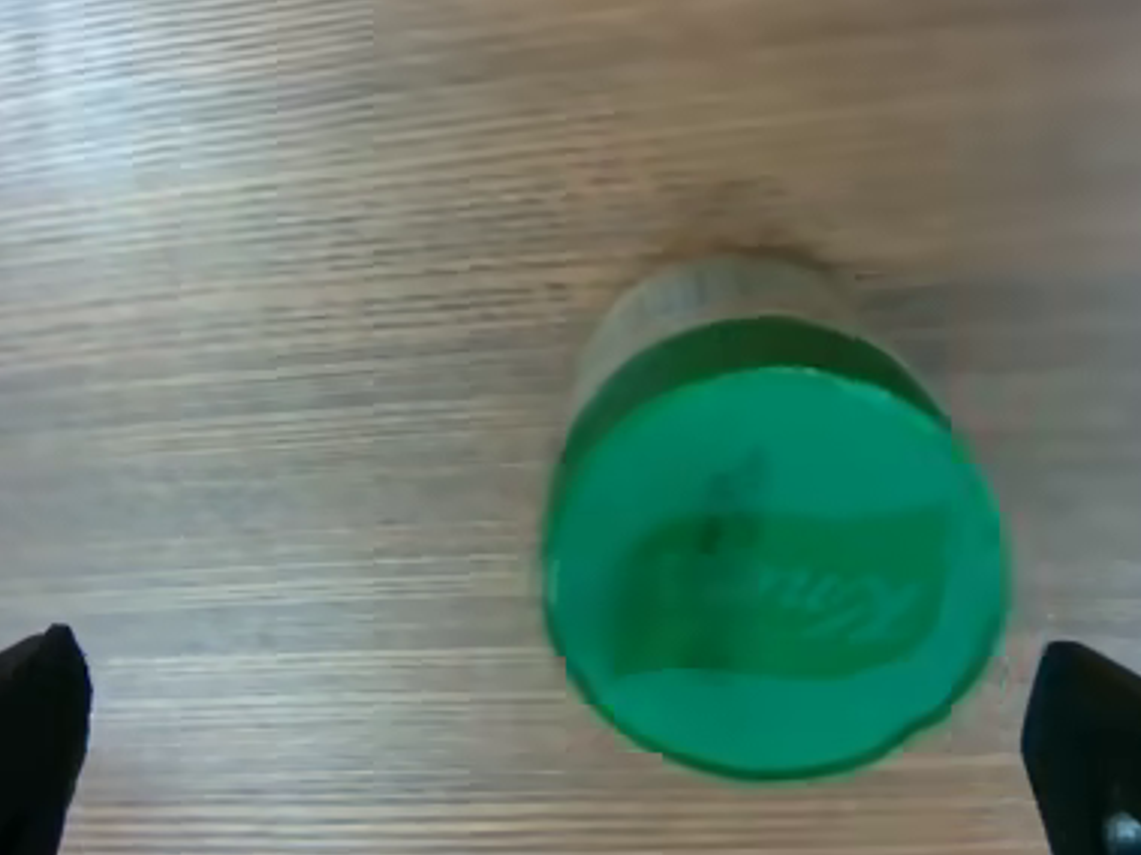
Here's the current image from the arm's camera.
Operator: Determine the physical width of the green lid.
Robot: 6.5 cm
